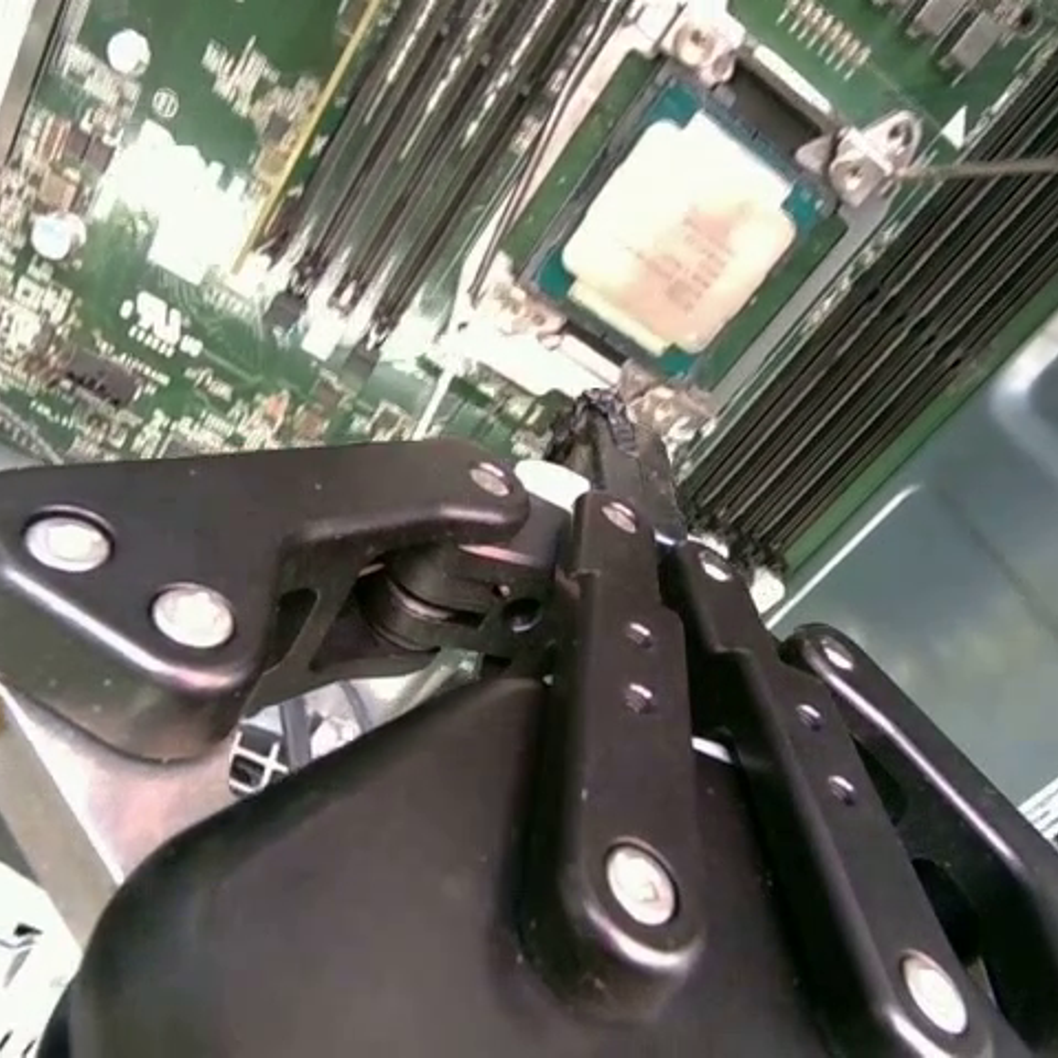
Measured side to side, is the cpu @ (691, 232) larger than 2 centimetres? (yes/no)

Yes

